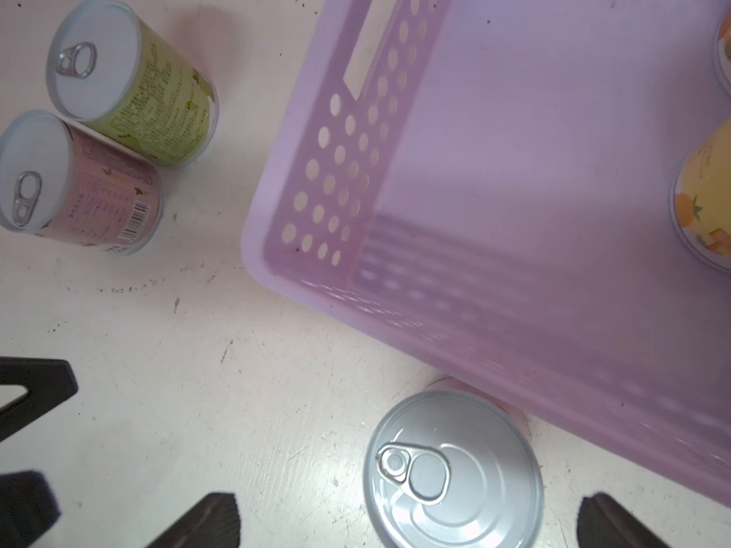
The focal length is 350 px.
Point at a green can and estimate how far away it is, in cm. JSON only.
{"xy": [121, 82], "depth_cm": 21.5}
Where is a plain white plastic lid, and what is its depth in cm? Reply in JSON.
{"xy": [100, 22], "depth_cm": 22.3}
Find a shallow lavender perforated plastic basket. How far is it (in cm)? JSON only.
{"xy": [460, 211], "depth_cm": 21.8}
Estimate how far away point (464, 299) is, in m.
0.213
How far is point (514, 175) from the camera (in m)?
0.211
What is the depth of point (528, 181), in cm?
20.9
